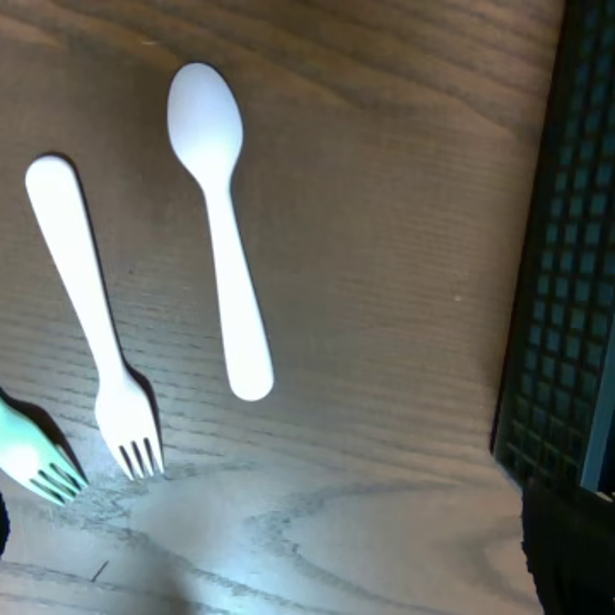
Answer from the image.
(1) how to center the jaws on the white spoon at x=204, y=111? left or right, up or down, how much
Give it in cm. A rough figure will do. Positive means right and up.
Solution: [-2, 4]
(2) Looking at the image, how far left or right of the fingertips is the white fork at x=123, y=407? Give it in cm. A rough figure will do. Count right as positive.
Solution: -6
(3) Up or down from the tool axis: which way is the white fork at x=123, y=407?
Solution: down
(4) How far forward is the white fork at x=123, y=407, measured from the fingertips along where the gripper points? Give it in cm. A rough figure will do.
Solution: 15
